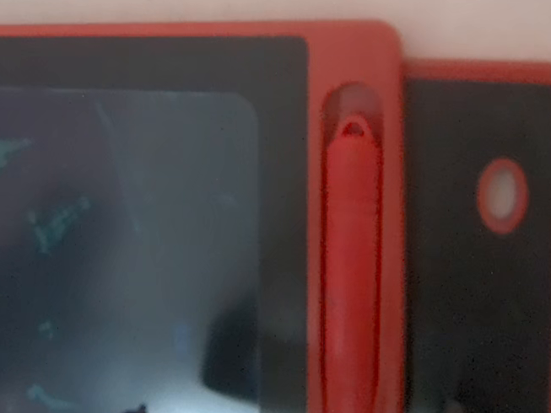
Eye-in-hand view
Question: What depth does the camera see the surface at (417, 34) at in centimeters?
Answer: 9.7

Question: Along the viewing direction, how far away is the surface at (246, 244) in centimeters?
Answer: 10.8

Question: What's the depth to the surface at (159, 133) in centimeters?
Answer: 10.8

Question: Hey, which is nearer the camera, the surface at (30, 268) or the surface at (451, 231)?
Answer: surface at (451, 231)

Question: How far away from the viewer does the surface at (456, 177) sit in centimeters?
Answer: 9.5

